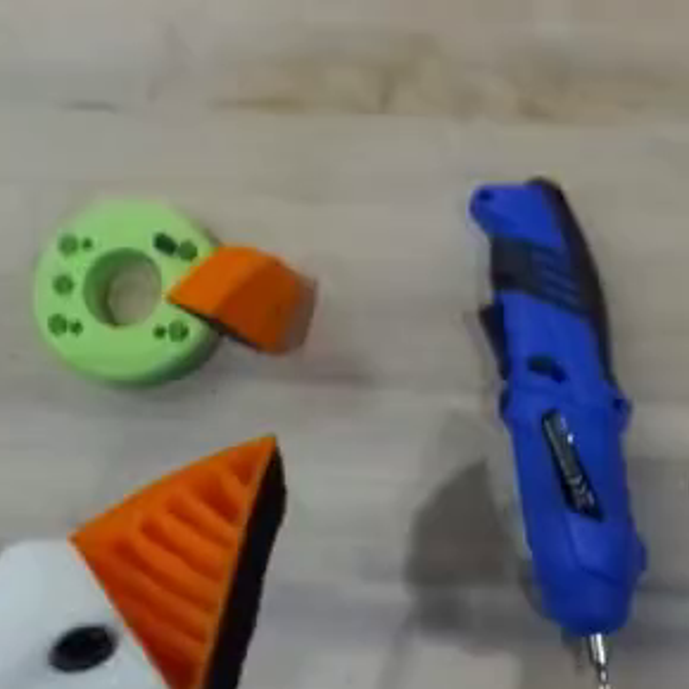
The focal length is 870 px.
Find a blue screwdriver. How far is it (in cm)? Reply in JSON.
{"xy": [564, 405], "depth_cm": 36.3}
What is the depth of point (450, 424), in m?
0.407
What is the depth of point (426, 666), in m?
0.395
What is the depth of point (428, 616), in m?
0.397
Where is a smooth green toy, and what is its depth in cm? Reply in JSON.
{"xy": [146, 352], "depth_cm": 39.8}
